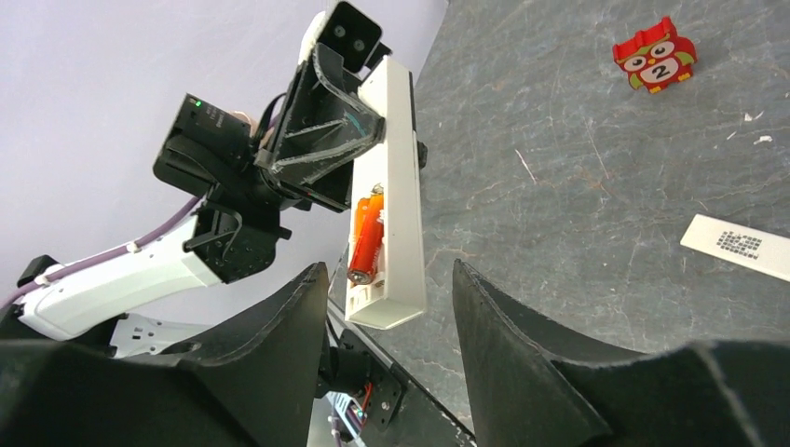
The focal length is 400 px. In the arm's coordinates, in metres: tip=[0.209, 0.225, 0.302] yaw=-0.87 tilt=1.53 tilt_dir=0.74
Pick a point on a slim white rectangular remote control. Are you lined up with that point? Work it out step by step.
Slim white rectangular remote control: at (744, 246)
Spot straight below the gripper: (418, 282)
Offset right in the picture ≈ 0.073 m
Offset up in the picture ≈ 0.089 m
Picture right, in the arm's axes = (cos(yaw), sin(yaw)) = (cos(-0.87), sin(-0.87)) = (0.645, -0.764)
Picture up, in the arm's axes = (-sin(yaw), cos(yaw)) = (0.764, 0.645)
Move = offset right × picture right + offset up × picture up = 0.073 × (0.645, -0.764) + 0.089 × (0.764, 0.645) = (0.115, 0.002) m
Target = tip + move = (0.209, 0.225) + (0.115, 0.002) = (0.324, 0.227) m
Distance to move = √(0.115² + 0.002²) = 0.115 m
Lined up (within 0.02 m)? 0.115 ≥ 0.02, so no
